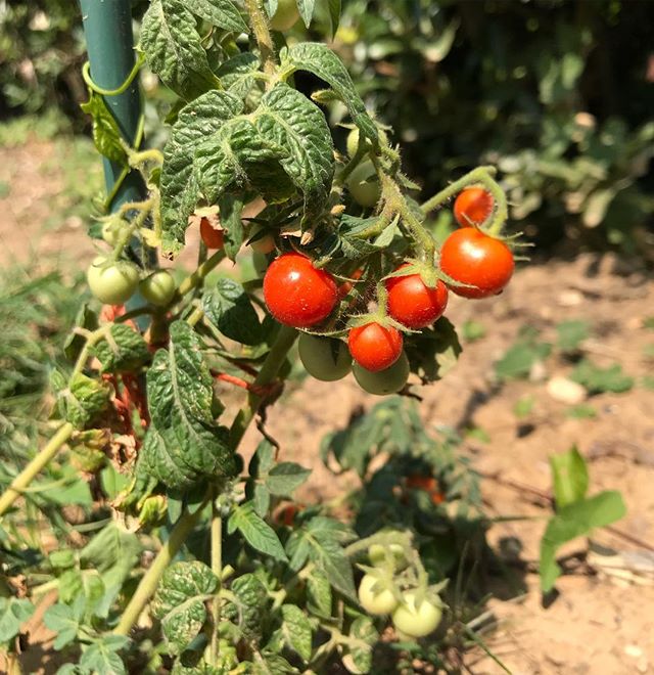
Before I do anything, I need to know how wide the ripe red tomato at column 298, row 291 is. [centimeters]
2.6 cm.
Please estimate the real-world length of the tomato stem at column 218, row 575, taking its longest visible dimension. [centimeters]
6.8 cm.
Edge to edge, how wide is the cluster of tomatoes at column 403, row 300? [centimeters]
7.7 cm.
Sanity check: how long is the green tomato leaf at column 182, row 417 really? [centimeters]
6.1 cm.
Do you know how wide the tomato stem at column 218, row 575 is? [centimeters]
0.4 cm.
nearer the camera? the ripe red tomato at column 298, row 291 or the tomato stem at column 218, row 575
The ripe red tomato.
